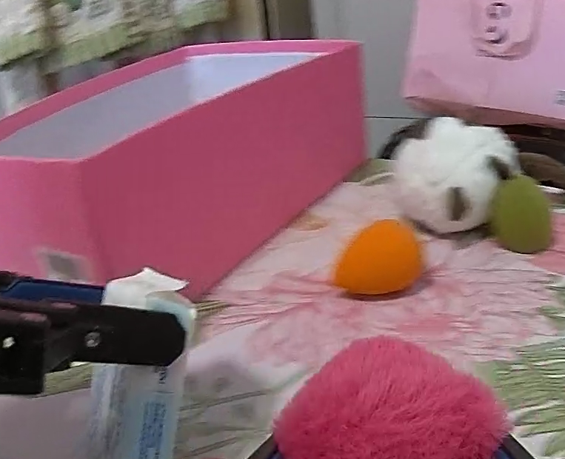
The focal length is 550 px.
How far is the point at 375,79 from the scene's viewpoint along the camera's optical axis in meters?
1.11

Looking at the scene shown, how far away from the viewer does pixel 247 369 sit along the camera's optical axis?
0.857ft

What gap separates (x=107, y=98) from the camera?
0.48 m

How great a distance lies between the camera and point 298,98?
0.38 metres

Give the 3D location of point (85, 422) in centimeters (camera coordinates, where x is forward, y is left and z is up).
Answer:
(24.2, 9.8, -8.7)

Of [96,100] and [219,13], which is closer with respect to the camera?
[96,100]

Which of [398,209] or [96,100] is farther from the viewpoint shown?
[96,100]

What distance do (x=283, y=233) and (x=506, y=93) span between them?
2.077ft

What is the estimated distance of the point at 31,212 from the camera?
0.915ft

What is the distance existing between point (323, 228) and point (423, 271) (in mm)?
89

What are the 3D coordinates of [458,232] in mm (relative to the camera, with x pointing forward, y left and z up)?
(353, -116, 0)

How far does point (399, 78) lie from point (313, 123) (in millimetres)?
753

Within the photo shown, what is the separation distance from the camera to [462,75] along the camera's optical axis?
2.906ft

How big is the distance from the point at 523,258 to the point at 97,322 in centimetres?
25.6

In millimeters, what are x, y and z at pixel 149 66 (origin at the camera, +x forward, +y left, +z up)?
(510, 131, 159)

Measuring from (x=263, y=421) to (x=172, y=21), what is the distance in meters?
1.13

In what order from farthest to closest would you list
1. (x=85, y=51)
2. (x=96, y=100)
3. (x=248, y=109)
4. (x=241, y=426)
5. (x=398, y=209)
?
(x=85, y=51), (x=96, y=100), (x=398, y=209), (x=248, y=109), (x=241, y=426)

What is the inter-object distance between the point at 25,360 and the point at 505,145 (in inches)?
11.86

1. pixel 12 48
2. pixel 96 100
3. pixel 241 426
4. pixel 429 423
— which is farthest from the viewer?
pixel 12 48

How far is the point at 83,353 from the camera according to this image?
0.501ft

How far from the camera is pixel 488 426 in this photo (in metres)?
0.11

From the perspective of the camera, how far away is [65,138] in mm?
446

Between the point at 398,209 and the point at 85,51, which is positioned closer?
the point at 398,209
